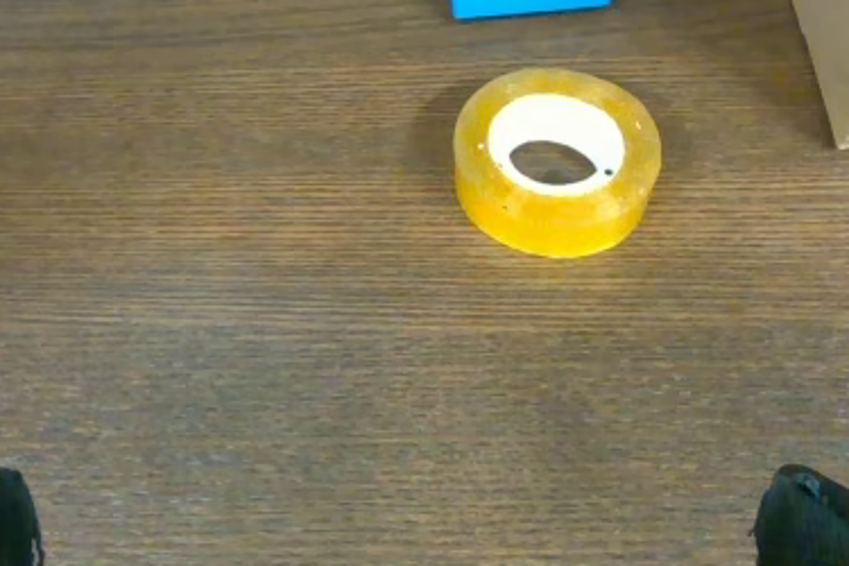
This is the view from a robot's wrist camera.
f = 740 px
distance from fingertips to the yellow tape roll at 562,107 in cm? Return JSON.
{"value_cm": 14.5}
